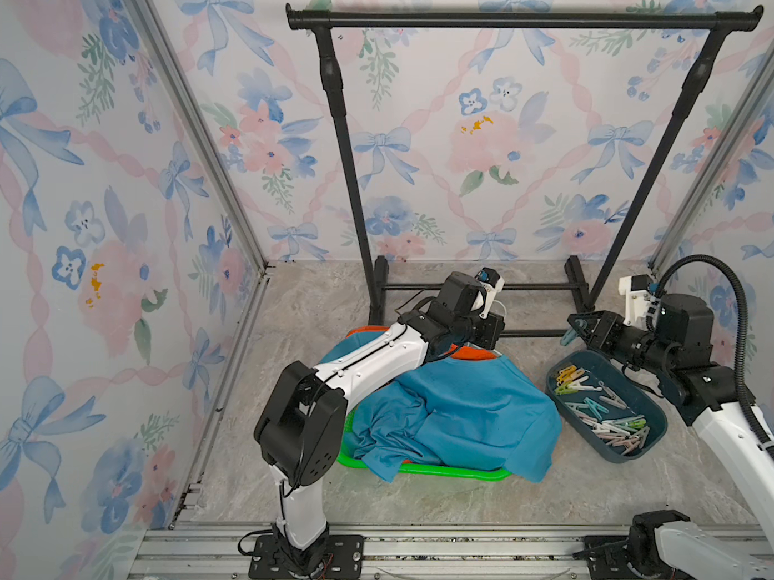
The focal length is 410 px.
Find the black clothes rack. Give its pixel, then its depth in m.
(582, 302), 1.108 m
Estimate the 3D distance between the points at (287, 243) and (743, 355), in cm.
110.8
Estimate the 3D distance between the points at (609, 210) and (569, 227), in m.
0.113
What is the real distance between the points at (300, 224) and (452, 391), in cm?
67.5
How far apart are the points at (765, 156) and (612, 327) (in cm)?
58.2
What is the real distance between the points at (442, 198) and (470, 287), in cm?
49.3
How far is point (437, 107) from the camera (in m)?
0.926
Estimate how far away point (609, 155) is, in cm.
101.2
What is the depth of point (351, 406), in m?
0.483
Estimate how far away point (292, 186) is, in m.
1.074
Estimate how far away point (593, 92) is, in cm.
90.3
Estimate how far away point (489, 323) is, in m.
0.780
